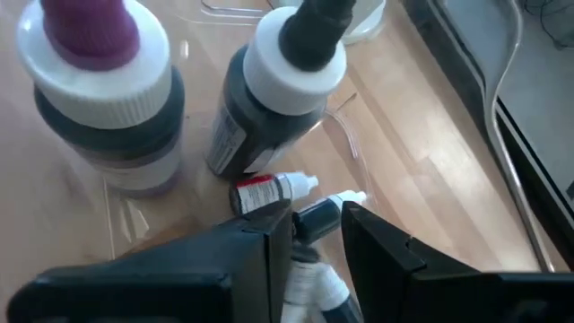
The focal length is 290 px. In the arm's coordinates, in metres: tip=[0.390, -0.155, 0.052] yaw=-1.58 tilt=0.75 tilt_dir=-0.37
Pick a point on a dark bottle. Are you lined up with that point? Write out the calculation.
Dark bottle: pixel (325, 215)
Spot straight below the gripper: (276, 229)
Offset right in the image ≈ 0.022 m
Offset up in the image ≈ 0.006 m
Image right, in the arm's axes = (cos(yaw), sin(yaw)) = (cos(-1.58), sin(-1.58)) = (-0.009, -1.000)
Image up, in the arm's axes = (-sin(yaw), cos(yaw)) = (1.000, -0.009)
Move = offset right × image right + offset up × image up = 0.022 × (-0.009, -1.000) + 0.006 × (1.000, -0.009) = (0.006, -0.022) m
Goal = tip + move = (0.390, -0.155) + (0.006, -0.022) = (0.396, -0.177) m
Length of the move = √(0.006² + (-0.022)²) = 0.023 m
Lined up (within 0.02 m)? 0.023 ≥ 0.02, so no
